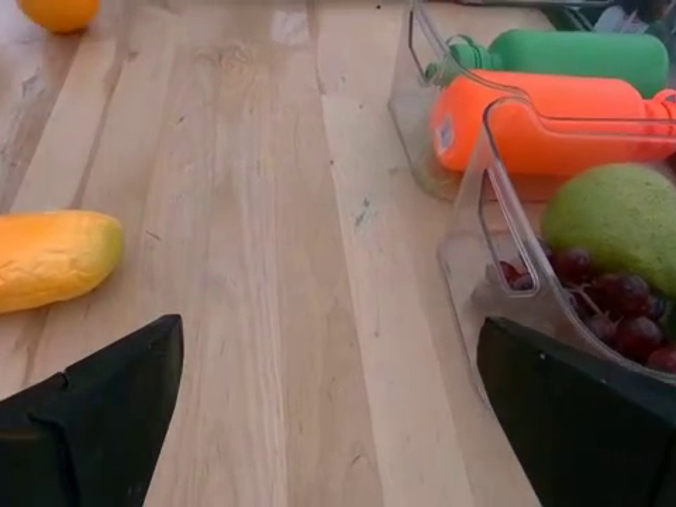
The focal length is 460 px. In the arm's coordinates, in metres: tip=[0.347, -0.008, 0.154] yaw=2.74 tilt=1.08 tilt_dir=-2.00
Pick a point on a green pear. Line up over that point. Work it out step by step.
Green pear: at (627, 224)
Spot straight below the gripper: (288, 497)
Offset right in the image ≈ 0.187 m
Offset up in the image ≈ 0.124 m
Image right, in the arm's axes = (cos(yaw), sin(yaw)) = (cos(2.74), sin(2.74)) = (-0.920, 0.391)
Image up, in the arm's axes = (-sin(yaw), cos(yaw)) = (-0.391, -0.920)
Move = offset right · image right + offset up · image up = 0.187 · (-0.920, 0.391) + 0.124 · (-0.391, -0.920) = (-0.221, -0.041) m
Goal = tip + move = (0.347, -0.008) + (-0.221, -0.041) = (0.126, -0.049) m
Length of the move = √((-0.221)² + (-0.041)²) = 0.225 m
Lined up before the move (within 0.02 m)? 0.225 ≥ 0.02, so no
